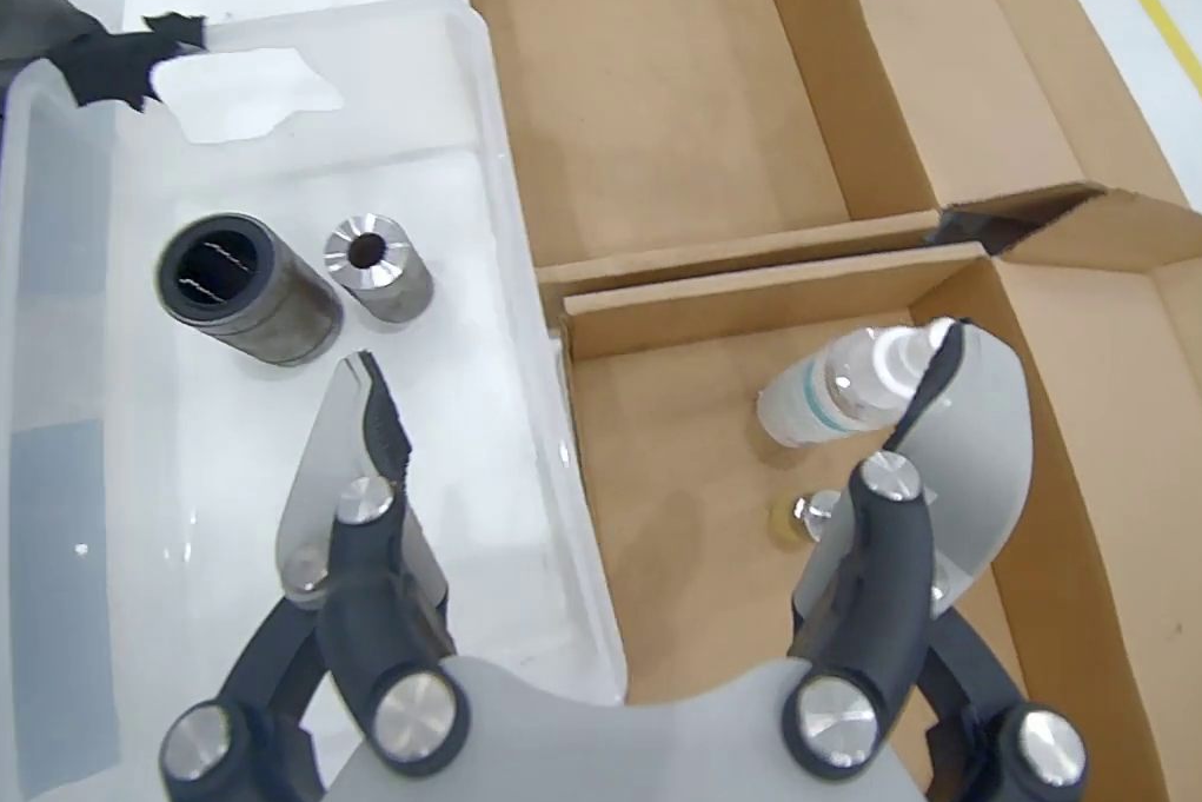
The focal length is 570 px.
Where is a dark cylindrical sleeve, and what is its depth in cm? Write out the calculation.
Location: (247, 305)
Edge pixels: (225, 343), (278, 237)
Size in pixels = √((278 − 225)² + (343 − 237)²) = 119 px
True size ≈ 5.1 cm
Distance from the camera = focal length × true size / size in pixels = 570 × 5.1 / 119 = 24.4 cm
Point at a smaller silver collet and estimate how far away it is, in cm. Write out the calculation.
Location: (382, 274)
Edge pixels: (339, 224), (424, 309)
Size in pixels = √((424 − 339)² + (309 − 224)²) = 120 px
True size ≈ 5.7 cm
Distance from the camera = focal length × true size / size in pixels = 570 × 5.7 / 120 = 27.1 cm
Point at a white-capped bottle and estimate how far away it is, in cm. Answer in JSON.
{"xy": [843, 386], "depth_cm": 21.5}
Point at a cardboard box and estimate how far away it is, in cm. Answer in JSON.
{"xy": [1153, 462], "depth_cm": 28.4}
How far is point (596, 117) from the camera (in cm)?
34.6
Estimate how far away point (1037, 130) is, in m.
0.376
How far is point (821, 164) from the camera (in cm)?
35.5
